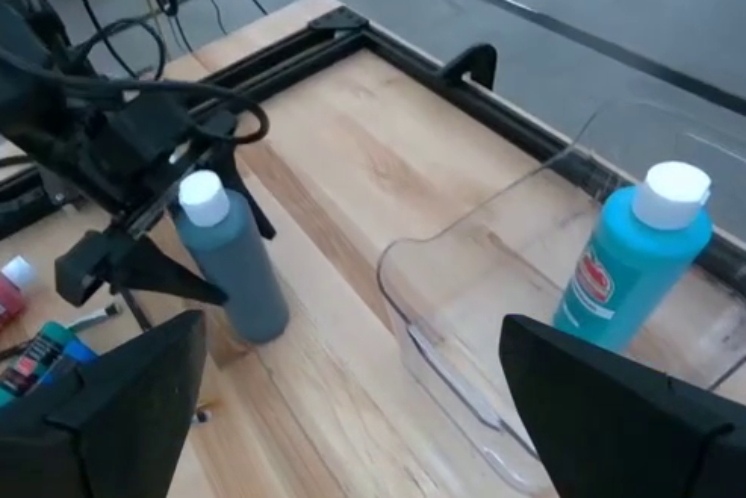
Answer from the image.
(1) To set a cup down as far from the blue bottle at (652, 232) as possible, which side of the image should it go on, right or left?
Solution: left
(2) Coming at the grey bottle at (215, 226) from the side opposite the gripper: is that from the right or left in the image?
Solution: left
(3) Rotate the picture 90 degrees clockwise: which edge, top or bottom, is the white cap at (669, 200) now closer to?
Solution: bottom
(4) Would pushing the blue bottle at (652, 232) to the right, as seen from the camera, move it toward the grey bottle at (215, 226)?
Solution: no
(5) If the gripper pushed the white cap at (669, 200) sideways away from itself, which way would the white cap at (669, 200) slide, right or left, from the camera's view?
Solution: right
